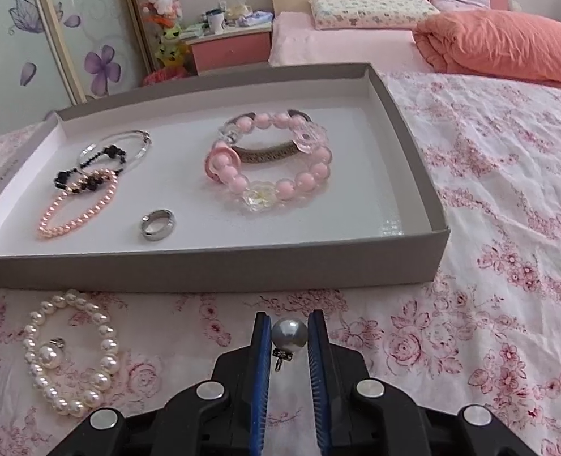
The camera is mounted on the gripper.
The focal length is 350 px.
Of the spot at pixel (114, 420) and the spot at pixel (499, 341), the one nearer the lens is the spot at pixel (114, 420).
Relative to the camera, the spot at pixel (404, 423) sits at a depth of 62 millimetres.
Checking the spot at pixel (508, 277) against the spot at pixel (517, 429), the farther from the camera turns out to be the spot at pixel (508, 277).
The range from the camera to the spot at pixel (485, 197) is 189 millimetres.
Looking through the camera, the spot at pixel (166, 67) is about 1900 millimetres away.
